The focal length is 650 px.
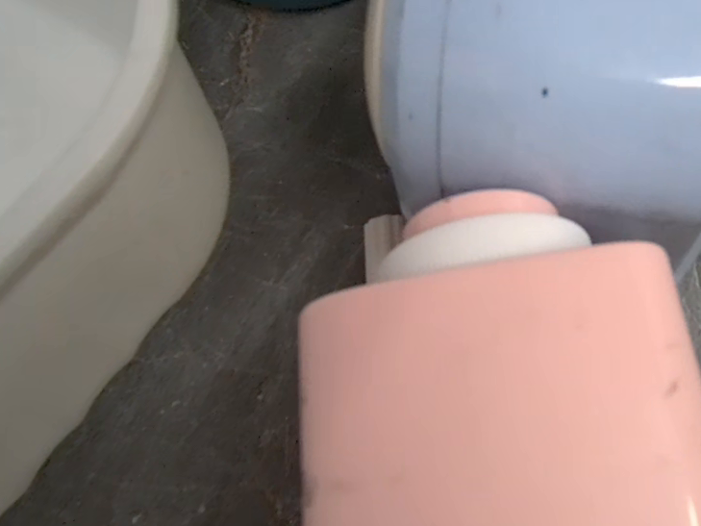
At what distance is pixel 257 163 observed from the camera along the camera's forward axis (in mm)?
190

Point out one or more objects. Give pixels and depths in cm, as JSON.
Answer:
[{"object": "blue sharpener", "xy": [583, 44], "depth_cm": 8.5}, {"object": "loose pink sharpener", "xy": [525, 477], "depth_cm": 6.4}]

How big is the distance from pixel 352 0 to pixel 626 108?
0.451 ft

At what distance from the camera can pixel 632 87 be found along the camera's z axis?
3.32 inches

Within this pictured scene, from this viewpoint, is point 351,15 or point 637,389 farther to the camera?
point 351,15

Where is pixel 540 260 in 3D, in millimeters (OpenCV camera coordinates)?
(23, 0, 73)

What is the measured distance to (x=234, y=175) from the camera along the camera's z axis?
0.19 m

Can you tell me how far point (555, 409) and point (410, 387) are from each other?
0.02 m

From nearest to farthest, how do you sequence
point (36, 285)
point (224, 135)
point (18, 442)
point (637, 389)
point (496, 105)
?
point (637, 389) → point (496, 105) → point (36, 285) → point (18, 442) → point (224, 135)

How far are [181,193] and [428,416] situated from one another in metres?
0.10

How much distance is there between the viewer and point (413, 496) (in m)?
0.07

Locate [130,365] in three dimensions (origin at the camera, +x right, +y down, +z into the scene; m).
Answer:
(-0.049, 0.023, 0.177)

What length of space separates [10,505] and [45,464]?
0.44 inches

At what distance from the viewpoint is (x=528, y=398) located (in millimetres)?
67

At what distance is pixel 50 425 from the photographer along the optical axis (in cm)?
15.8

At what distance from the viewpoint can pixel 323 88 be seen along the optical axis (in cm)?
19.6

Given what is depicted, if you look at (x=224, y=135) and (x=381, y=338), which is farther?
(x=224, y=135)

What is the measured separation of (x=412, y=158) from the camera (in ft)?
0.34
